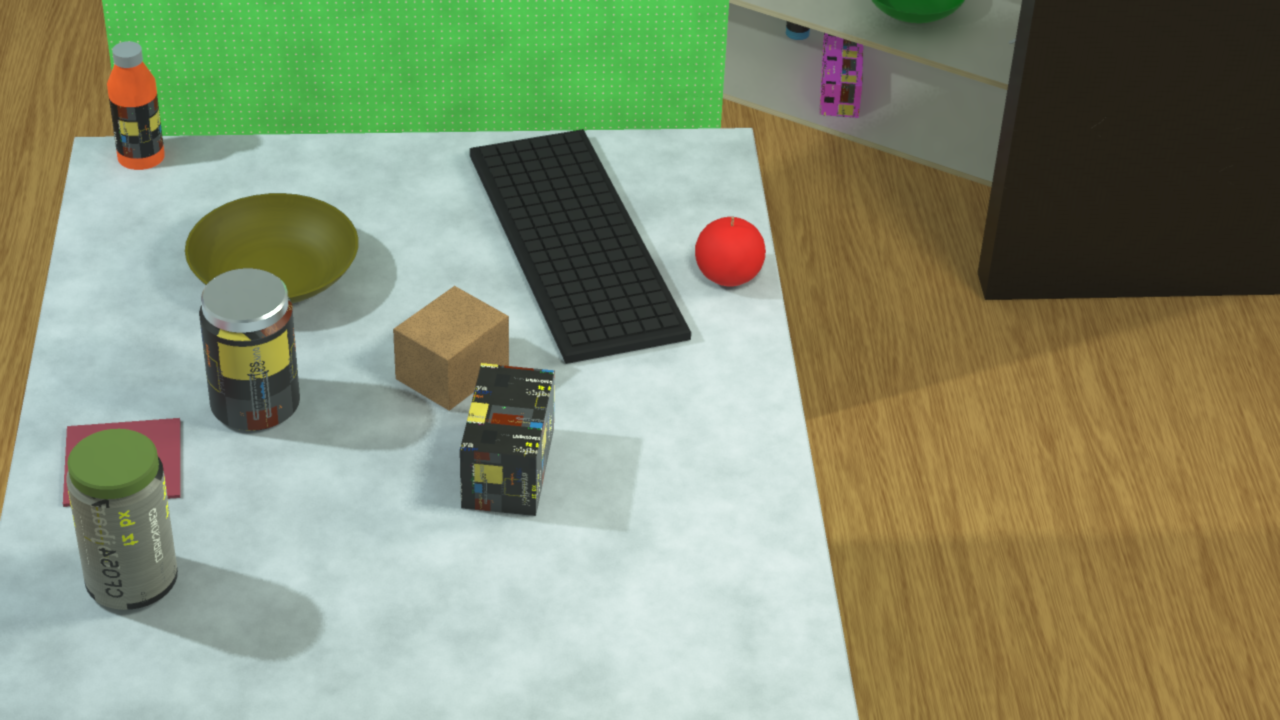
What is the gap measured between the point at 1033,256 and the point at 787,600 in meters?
1.669

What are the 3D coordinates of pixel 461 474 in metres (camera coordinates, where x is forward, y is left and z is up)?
(2.101, 0.161, -0.103)

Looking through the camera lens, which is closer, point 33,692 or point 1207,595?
point 33,692

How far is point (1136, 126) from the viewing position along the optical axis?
3.460 metres

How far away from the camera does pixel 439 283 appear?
237.3 centimetres

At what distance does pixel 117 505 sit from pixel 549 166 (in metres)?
0.736

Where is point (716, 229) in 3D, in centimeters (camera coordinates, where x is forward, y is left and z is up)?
(235.1, -7.7, 13.1)

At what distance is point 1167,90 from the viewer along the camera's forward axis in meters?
3.421

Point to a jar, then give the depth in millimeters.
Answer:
(121, 519), 1945 millimeters

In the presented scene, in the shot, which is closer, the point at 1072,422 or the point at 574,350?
the point at 574,350

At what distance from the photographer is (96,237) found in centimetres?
241.1

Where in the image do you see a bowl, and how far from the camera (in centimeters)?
(275, 241), 240.7 centimeters

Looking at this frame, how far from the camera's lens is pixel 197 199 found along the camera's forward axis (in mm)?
2465

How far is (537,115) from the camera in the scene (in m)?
2.980

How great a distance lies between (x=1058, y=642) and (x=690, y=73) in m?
0.909

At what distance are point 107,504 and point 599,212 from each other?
70.2 cm

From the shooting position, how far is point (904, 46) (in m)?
3.833

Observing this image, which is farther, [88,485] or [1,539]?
[1,539]

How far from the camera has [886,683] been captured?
3.062m
